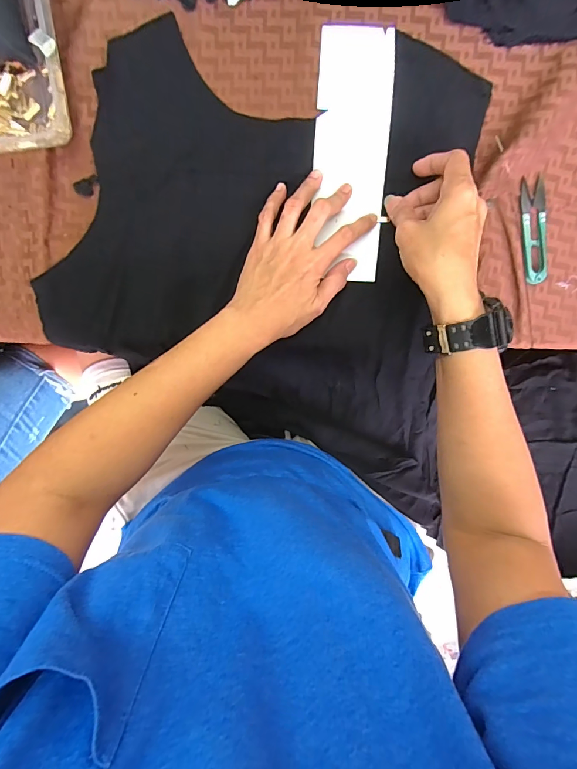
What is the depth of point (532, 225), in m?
0.356
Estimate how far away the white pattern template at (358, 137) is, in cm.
35.6
